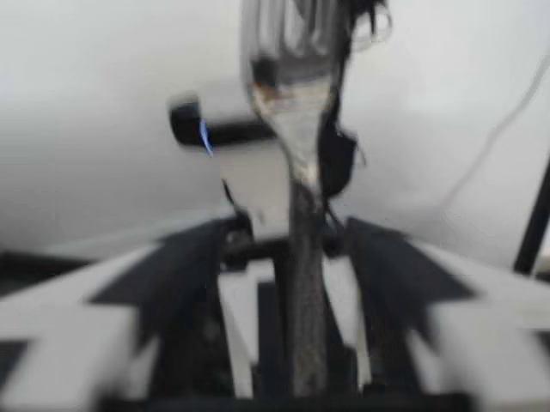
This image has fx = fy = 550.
Point 459,156 to point 182,18, how far (centimeters)? A rough figure will do. Answer in a sentence.
Answer: In the real scene, point 459,156 and point 182,18 are separated by 44 cm, point to point.
Point 534,25 to point 98,44, how far (centimeters)? A rough figure will do. Answer in a sentence.
Answer: In the real scene, point 534,25 and point 98,44 are separated by 58 cm, point to point.
Point 428,142 to point 38,114, how far (centimeters)? A rough figure will do. Answer in a sentence.
Answer: In the real scene, point 428,142 and point 38,114 are separated by 55 cm, point to point.
How far from the camera would you say point 428,142 is (centimeters)? A rough figure will do. Answer in a sentence.
Answer: In this image, the depth of point 428,142 is roughly 80 cm.
